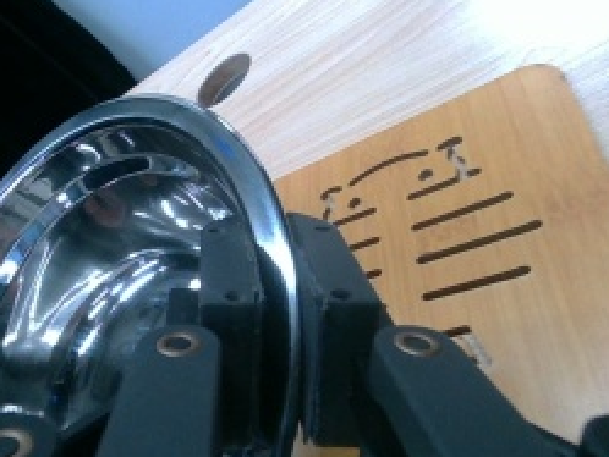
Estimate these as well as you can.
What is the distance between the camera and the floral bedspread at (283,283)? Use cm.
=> The camera can't see the floral bedspread from here.
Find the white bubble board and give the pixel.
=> No white bubble board in view, so I can't say.
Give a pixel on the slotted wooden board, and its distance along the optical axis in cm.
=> (495,240), 18.9 cm
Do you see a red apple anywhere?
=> No.
